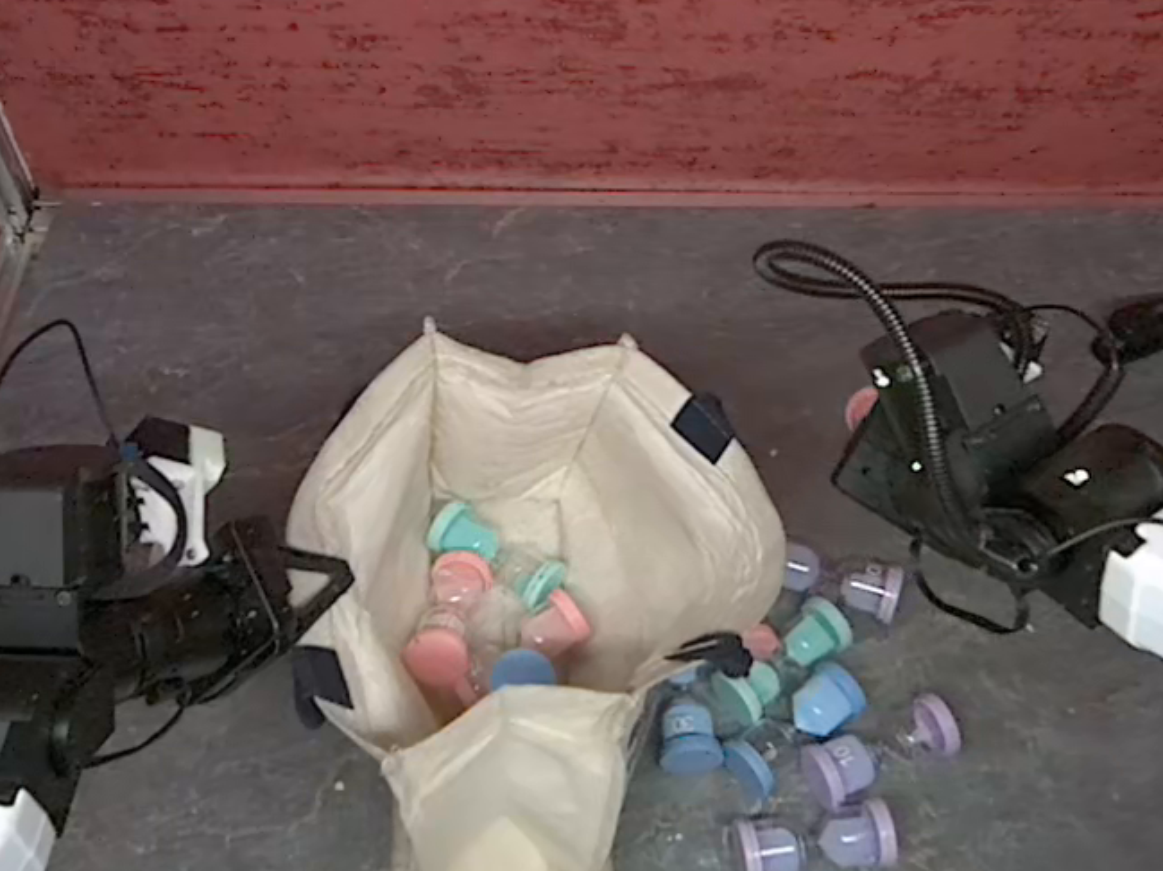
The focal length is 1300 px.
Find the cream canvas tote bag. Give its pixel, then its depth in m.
(588, 454), 0.965 m
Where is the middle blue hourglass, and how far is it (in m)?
(830, 699), 0.894 m
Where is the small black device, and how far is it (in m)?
(1140, 327), 1.098 m
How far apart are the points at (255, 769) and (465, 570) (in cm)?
19.7
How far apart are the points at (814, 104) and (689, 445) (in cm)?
47.0
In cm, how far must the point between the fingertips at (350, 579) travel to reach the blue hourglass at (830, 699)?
35.3
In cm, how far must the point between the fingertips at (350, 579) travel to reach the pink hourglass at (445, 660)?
14.2
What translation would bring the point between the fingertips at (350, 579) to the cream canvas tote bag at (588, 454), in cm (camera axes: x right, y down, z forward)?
14.1, -5.2, 20.6
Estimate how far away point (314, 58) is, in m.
1.14
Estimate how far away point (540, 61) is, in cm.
113.3
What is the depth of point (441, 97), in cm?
117.3
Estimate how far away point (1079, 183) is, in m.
1.27
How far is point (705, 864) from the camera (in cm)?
85.3
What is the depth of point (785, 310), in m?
1.16
